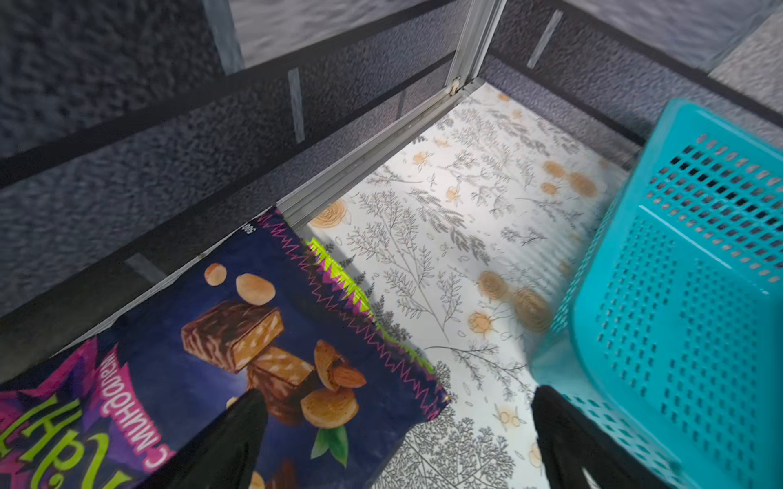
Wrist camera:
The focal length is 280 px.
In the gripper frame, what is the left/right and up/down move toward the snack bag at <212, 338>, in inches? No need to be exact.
left by 4 in / down by 1 in

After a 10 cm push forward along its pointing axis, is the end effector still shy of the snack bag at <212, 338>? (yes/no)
no

